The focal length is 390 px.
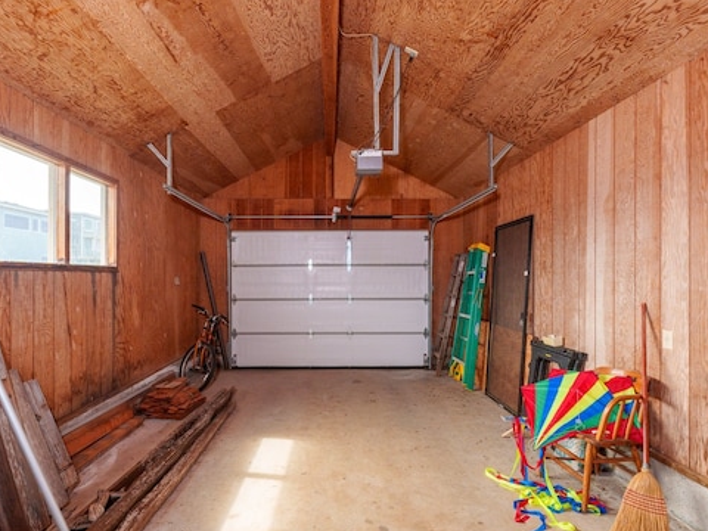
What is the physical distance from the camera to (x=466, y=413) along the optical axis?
3.63 m

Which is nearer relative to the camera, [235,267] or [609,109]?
[609,109]

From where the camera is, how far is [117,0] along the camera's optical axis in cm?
209

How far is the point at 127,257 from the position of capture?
11.9ft

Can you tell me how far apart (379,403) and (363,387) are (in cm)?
63

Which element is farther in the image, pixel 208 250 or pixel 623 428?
pixel 208 250

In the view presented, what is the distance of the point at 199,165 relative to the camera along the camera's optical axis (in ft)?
14.8

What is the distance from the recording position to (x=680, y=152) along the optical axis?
2122mm

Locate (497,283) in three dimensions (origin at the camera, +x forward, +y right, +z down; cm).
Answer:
(440, 160, 22)

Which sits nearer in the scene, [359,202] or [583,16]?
[583,16]

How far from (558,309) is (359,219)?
302cm

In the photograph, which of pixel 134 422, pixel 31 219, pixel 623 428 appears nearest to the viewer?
pixel 623 428

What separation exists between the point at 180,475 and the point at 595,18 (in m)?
3.43

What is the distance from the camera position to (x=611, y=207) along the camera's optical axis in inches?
105

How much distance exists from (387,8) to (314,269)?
346 cm

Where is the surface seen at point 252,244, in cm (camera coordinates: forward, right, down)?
(553, -144, -29)

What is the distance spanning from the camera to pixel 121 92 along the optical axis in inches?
109

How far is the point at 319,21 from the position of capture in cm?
303

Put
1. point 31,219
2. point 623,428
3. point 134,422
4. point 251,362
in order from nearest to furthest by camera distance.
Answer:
point 623,428, point 31,219, point 134,422, point 251,362

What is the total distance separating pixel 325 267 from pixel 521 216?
8.70 feet

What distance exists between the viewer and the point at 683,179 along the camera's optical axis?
210cm

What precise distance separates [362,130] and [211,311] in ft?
10.6

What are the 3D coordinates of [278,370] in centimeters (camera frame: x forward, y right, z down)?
(536, -107, 148)
